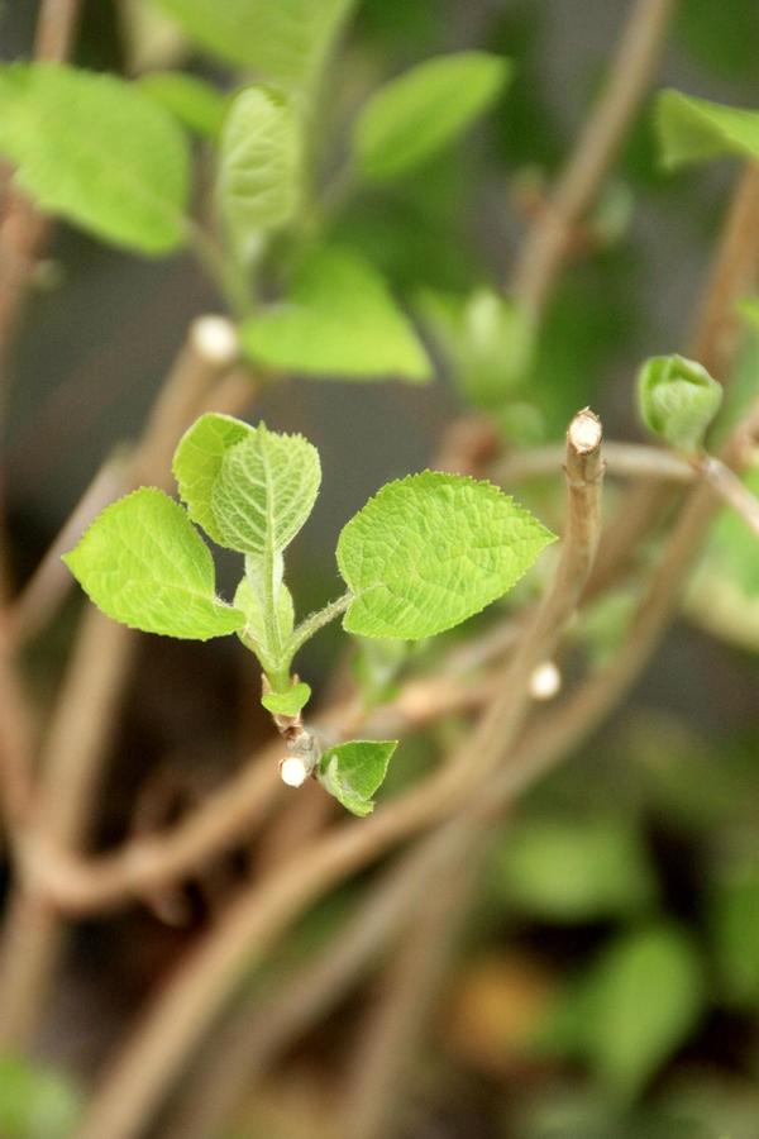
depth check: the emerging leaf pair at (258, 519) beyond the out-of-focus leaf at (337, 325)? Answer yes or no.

no

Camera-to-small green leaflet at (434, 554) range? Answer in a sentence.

That's 11.5in.

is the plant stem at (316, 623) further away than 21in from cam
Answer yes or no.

no

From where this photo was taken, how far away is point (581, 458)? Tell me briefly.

Roughly 11.9in.

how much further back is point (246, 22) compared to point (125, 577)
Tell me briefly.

About 5.2in.

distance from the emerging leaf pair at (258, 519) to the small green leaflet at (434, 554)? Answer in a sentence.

They're about 1.1in apart.

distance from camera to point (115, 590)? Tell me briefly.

Somewhere near 11.6in.

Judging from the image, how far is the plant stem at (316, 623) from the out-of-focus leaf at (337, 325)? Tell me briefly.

About 5.5in.

